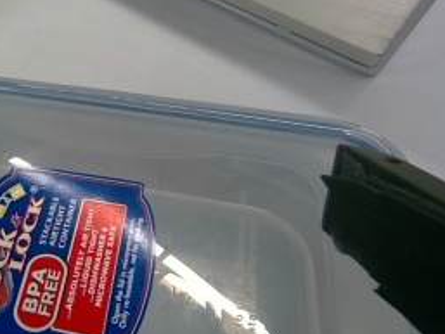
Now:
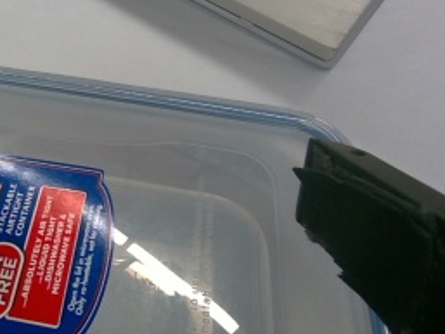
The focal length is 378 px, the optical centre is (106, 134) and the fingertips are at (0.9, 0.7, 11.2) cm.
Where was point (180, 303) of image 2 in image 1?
[225, 319]
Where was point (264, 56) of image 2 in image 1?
[302, 64]
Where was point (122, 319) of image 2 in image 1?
[163, 333]
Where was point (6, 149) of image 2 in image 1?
[47, 163]
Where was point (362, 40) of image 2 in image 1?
[410, 44]
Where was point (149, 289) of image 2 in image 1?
[191, 304]
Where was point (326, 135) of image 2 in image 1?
[374, 146]
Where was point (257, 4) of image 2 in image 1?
[294, 11]
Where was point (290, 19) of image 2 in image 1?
[329, 26]
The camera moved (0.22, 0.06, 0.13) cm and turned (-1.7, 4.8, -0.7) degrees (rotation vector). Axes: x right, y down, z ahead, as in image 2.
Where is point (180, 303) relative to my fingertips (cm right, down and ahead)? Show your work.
In image 1: (225, 319)
Lens distortion: small
Corrected for the turn = (225, 319) rotated by (1.7, -4.8, 0.7) degrees = (188, 303)
Disparity in x = 188 - 180 = 8 px, too small to triangulate
Estimated depth ≈ 16.1 cm
Right of the camera = (x - centre x) × depth / focal length = (180 - 106) × 16.1 / 378 = 3.2 cm
Down from the camera = (y - centre y) × depth / focal length = (303 - 134) × 16.1 / 378 = 7.2 cm
Offset = (right, down, depth) - fingertips = (3.2, 7.2, 16.1) - (0.9, 0.7, 11.2) = (2.3, 6.5, 4.9) cm
Would the fingertips close on that exact spot? no
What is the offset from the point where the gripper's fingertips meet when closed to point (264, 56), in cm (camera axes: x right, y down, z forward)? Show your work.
In image 1: (302, 64)
Lens distortion: small
Corrected for the turn = (302, 64) rotated by (1.7, -4.8, 0.7) degrees = (265, 57)
Disparity in x = 265 - 264 = 1 px, too small to triangulate
Estimated depth ≈ 24.2 cm
Right of the camera = (x - centre x) × depth / focal length = (264 - 106) × 24.2 / 378 = 10.1 cm
Down from the camera = (y - centre y) × depth / focal length = (56 - 134) × 24.2 / 378 = -5.0 cm
Offset = (right, down, depth) - fingertips = (10.1, -5.0, 24.2) - (0.9, 0.7, 11.2) = (9.2, -5.7, 13.0) cm
Would the fingertips close on that exact spot? no
